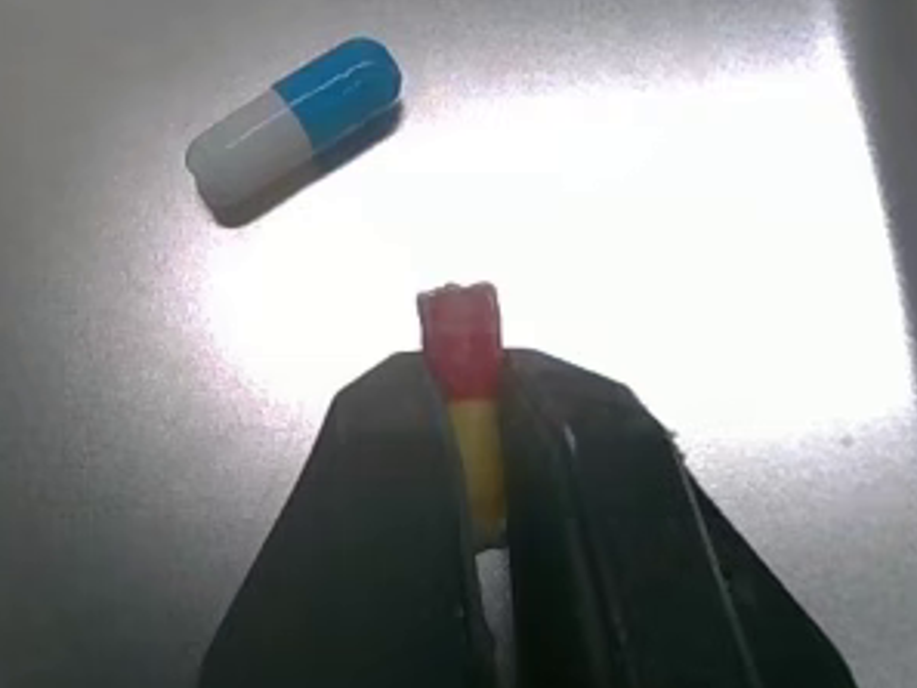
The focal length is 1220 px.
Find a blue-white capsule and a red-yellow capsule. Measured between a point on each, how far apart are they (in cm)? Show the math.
Blue-white capsule: at (291, 124), depth ≈ 10.9 cm
Red-yellow capsule: at (461, 350), depth ≈ 10.1 cm
Gap in the image plane ≈ 2.4 cm
Depth gap = 10.9 − 10.1 = 0.8 cm
Total distance = √(gap in the image plane² + depth gap²) = √(2.4² + 0.8²) = 2.5 cm
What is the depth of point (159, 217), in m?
0.111
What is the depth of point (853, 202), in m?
0.107
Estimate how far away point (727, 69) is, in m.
0.111
